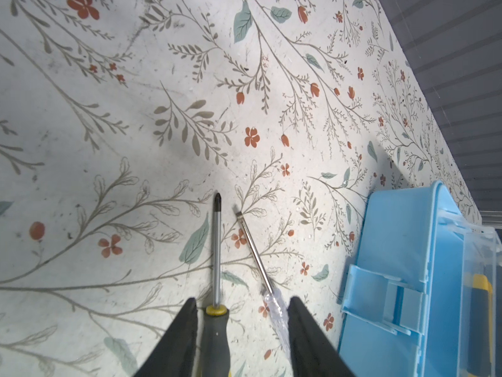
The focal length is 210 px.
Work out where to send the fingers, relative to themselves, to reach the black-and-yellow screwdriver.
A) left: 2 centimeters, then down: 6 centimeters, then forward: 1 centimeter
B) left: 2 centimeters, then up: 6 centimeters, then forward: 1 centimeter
A
